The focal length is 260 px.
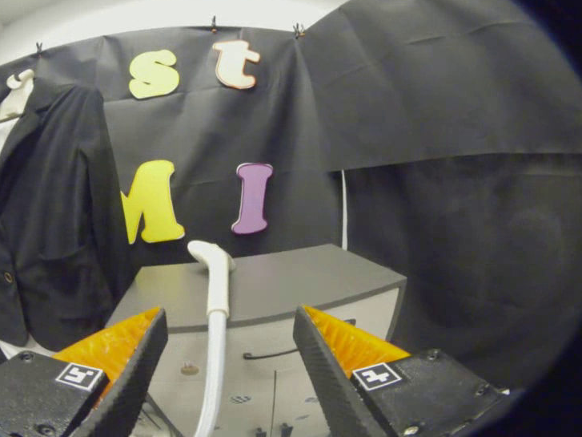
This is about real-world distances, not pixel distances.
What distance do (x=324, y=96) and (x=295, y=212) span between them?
540 millimetres

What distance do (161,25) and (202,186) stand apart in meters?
0.848

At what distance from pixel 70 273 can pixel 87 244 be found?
2.64 inches

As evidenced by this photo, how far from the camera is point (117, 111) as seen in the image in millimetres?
702

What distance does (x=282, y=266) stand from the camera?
607 millimetres

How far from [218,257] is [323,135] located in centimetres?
73.4

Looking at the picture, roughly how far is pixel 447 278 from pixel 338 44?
37.91 inches

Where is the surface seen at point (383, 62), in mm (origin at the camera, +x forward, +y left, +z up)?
(640, -318, 536)

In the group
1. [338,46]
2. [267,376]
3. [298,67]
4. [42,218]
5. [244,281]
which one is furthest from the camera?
[298,67]

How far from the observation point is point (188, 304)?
398 millimetres

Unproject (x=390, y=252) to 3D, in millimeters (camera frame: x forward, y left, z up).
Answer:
(882, -357, -134)

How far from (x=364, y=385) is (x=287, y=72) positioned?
1143 mm

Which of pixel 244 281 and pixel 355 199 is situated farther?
pixel 355 199

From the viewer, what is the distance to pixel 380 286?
17.37 inches

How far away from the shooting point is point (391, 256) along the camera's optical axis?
88.3 centimetres

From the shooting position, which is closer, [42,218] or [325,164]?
[42,218]

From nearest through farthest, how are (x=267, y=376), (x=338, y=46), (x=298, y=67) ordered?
(x=267, y=376), (x=338, y=46), (x=298, y=67)

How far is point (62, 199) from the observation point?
0.317 meters

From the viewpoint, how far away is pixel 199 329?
1.091ft

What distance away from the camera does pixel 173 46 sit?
740 mm

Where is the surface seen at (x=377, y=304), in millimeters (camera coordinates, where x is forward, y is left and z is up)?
(440, -165, -175)

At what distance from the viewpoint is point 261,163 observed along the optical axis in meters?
0.960

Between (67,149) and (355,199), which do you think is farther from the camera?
(355,199)
